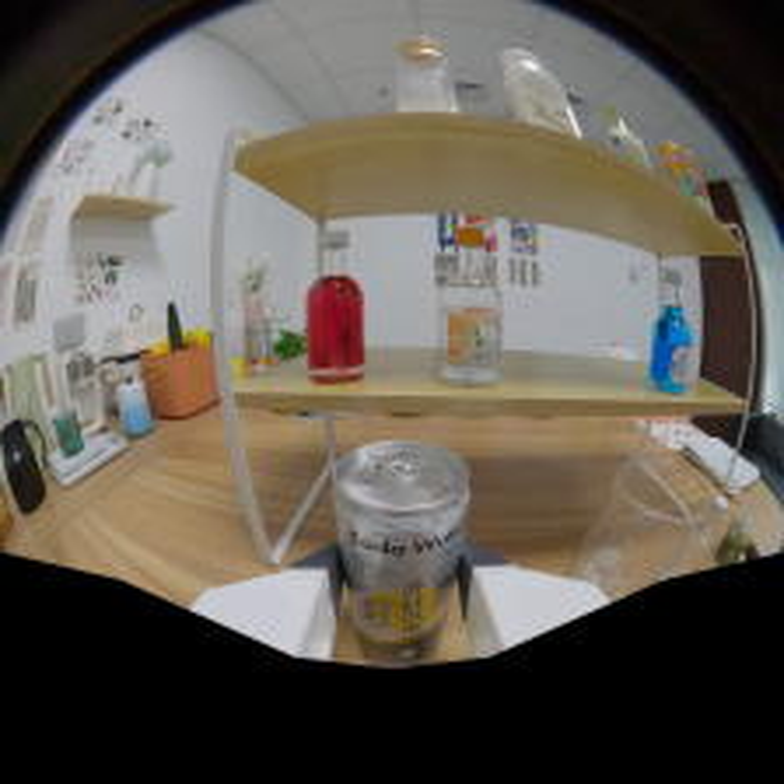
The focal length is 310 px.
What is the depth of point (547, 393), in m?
0.163
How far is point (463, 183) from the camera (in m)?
0.207
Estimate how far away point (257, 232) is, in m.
1.360
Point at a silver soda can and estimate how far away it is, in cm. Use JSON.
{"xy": [400, 509], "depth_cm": 8.6}
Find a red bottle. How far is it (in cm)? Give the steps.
Pixel: (337, 302)
Edges: (309, 306), (362, 306)
Size in pixels = 362 - 309 = 53 px
Actual size ~ 3.3 cm
Distance from the camera = focal length * actual size / size in pixels = 310 * 3.3 / 53 = 19.3 cm
